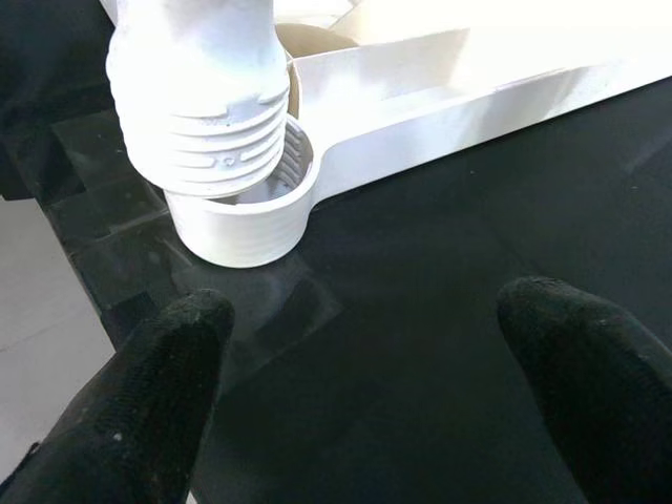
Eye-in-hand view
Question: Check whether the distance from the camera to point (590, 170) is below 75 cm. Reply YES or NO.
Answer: YES

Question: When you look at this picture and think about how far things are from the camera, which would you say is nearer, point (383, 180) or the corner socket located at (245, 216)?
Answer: The nearer one is the corner socket located at (245, 216).

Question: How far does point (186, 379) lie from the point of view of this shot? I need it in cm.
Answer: That's 7.3 cm.

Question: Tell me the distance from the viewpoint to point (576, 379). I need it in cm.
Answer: About 7.4 cm.

